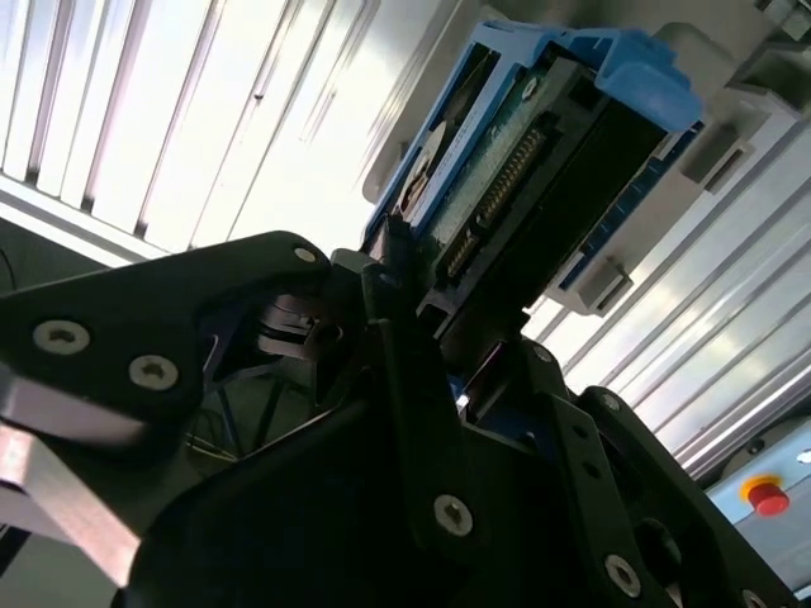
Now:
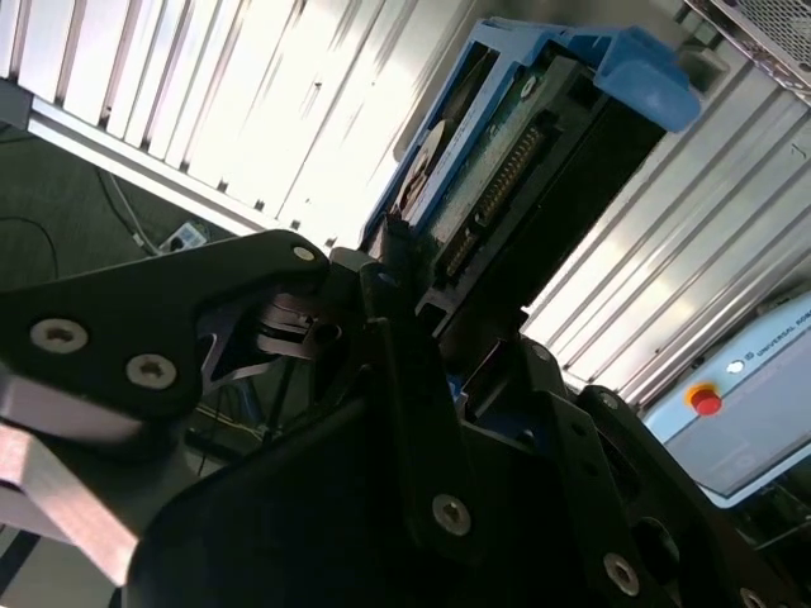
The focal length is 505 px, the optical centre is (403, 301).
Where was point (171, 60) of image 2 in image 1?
[54, 62]
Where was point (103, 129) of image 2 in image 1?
out of view
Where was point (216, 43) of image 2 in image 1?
[114, 40]
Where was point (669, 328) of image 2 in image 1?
[720, 402]
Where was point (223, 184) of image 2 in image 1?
[142, 227]
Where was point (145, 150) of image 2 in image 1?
[33, 183]
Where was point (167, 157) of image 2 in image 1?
[64, 193]
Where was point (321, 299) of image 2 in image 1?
on the gripper
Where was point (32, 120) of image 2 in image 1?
out of view
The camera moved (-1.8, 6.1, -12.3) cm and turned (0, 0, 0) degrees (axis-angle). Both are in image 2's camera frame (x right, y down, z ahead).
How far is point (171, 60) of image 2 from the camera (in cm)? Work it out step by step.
Same point in image 1: (54, 62)
Lens distortion: small
Corrected for the turn = (54, 62) rotated by (0, 0, 0) degrees = (54, 62)
Disparity in x = 54 - 171 = -117 px
Pixels from centre = 54 - 403 = -349 px
Depth = (focal length * move right - pixels from centre * move ahead) / disparity = (505 * (-1.8) - (-349) * (-12.3)) / (-117) = (-909 - 4292.7) / (-117) = -5201.7 / (-117) = 44.5 cm
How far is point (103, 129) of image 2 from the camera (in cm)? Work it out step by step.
Same point in image 1: out of view, so can't triangulate
Estimated depth ≈ 47.4 cm
